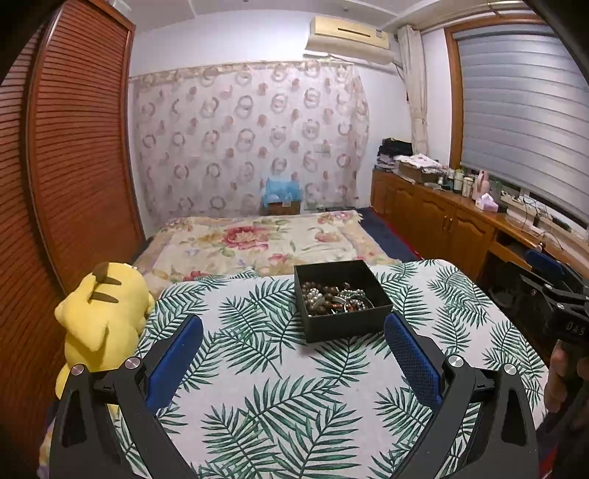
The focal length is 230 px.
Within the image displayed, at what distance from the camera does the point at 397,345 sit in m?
0.095

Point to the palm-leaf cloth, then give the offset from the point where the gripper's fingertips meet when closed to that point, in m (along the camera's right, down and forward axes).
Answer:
(257, 368), offset (-0.048, 0.121, 0.138)

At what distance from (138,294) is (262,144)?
1763 mm

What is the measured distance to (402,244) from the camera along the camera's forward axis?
3.816 feet

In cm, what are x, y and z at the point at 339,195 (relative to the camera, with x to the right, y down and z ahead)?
(46.7, -56.9, 224.3)

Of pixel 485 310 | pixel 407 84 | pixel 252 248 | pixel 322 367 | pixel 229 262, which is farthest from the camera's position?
pixel 407 84

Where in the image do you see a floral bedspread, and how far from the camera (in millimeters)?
[257, 240], 1229 millimeters

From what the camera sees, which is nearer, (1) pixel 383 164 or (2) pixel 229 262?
(2) pixel 229 262

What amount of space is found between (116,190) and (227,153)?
3.977 feet

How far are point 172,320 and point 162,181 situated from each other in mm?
1999

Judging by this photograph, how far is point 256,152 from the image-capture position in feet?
6.384

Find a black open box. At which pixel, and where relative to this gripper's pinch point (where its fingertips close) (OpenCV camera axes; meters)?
(346, 324), offset (0.072, 0.068, 0.166)

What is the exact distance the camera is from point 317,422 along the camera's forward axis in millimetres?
201

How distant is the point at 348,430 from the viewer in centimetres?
18.9

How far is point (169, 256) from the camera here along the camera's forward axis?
982 mm

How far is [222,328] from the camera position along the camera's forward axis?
329 millimetres

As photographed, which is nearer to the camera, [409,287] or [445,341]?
[445,341]

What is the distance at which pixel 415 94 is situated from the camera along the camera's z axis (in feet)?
5.158

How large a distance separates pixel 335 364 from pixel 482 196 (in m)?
1.488

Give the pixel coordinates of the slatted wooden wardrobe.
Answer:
(74, 165)

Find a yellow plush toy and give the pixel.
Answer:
(99, 316)

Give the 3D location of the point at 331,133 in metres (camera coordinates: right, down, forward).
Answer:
(0.357, -1.125, 1.955)
